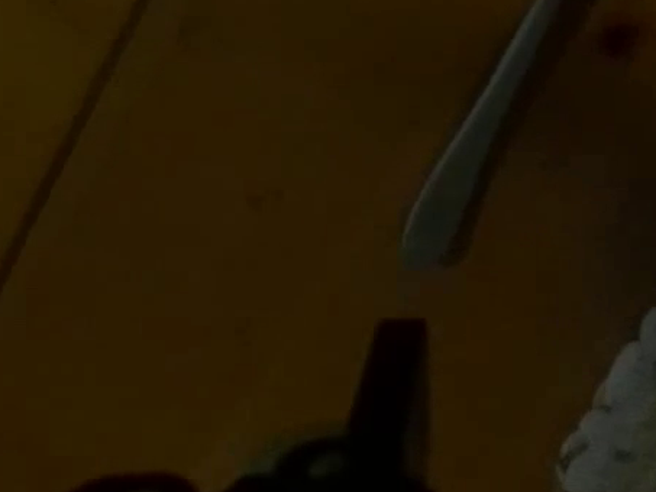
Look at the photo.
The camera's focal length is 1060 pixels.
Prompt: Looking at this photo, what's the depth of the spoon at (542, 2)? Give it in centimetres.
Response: 25.6 cm.

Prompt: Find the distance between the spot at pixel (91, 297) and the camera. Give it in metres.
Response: 0.300 m.

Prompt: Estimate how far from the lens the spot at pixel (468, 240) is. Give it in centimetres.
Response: 29.4 cm.

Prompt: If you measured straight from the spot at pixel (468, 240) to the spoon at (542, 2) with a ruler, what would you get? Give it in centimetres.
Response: 7.2 cm.

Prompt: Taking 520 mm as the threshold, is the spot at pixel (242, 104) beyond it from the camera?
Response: Nope.

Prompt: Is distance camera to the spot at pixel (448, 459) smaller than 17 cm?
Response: Nope.

